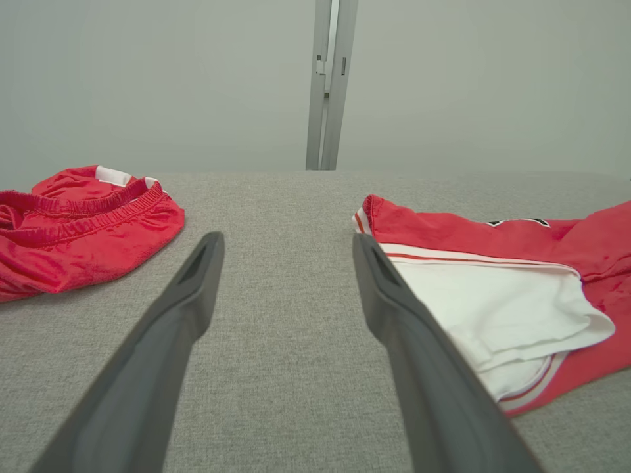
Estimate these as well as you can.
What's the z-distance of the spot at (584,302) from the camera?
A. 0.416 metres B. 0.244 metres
B

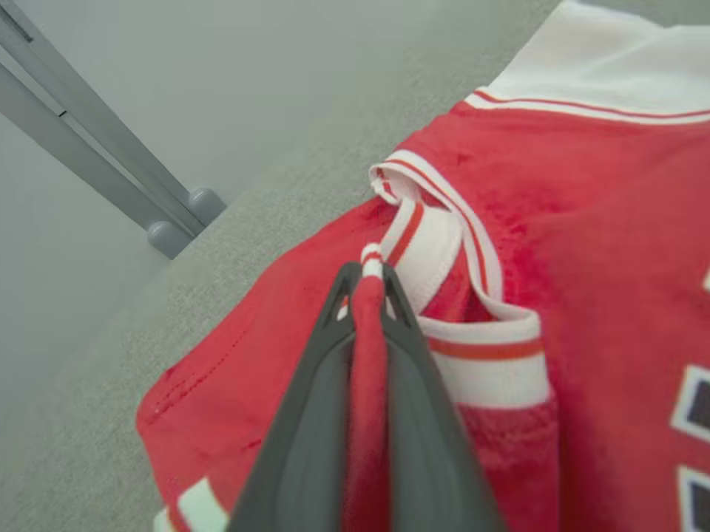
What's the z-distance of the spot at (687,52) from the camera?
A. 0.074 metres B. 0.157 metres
B

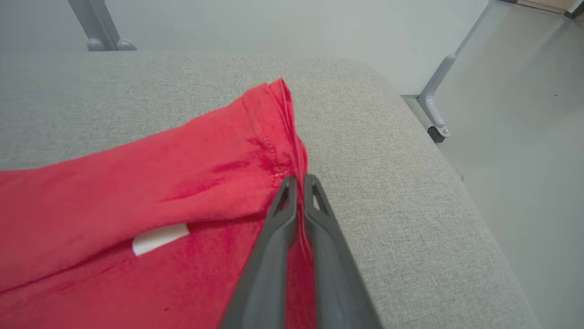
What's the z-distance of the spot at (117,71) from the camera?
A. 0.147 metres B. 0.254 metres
B

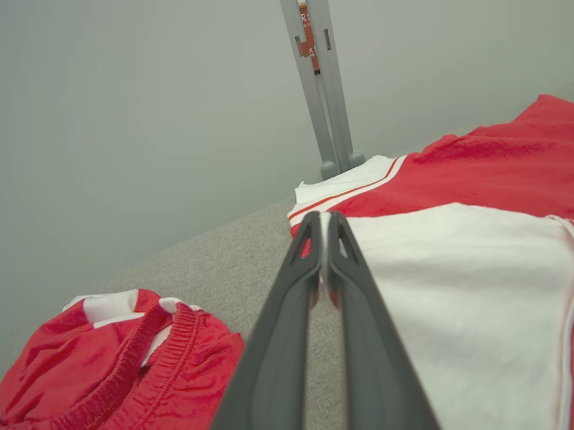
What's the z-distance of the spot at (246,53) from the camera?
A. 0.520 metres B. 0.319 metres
A

